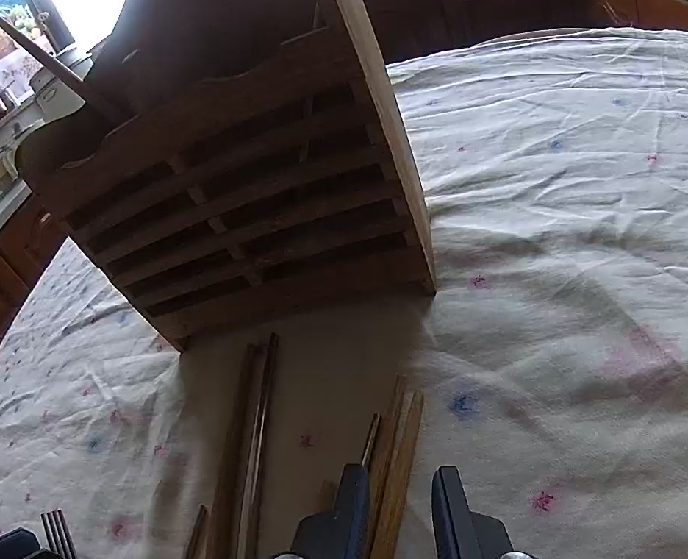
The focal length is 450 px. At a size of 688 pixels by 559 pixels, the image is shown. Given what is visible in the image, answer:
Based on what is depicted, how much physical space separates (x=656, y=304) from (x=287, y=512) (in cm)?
15.3

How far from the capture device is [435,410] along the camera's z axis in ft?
0.477

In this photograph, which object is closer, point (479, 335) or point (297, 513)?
point (297, 513)

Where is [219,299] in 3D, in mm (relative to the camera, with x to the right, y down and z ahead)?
(-56, 8, 199)

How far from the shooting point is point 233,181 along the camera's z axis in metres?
0.158

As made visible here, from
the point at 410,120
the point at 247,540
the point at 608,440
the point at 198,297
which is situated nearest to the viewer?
the point at 608,440

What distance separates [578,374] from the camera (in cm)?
13.3

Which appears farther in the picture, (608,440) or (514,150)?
(514,150)

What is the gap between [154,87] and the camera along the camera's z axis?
13.6cm

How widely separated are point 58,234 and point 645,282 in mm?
1290

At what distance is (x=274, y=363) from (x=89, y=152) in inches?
5.03

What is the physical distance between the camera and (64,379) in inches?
10.23

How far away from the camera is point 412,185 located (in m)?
0.185

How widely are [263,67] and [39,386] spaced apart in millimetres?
279

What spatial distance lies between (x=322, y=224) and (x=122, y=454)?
0.142 meters

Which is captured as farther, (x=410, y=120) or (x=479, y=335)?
(x=410, y=120)

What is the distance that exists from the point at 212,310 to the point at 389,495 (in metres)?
0.120

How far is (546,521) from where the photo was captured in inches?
4.10

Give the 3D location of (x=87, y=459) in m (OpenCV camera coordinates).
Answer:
(-0.138, 0.086, 0.196)

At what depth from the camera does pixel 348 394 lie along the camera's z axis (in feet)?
0.536

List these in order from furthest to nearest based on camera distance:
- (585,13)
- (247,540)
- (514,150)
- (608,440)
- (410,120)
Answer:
(585,13) > (410,120) > (514,150) > (247,540) > (608,440)

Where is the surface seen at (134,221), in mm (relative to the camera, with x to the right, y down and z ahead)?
(-86, -27, 171)

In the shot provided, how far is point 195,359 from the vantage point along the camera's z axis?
214 millimetres
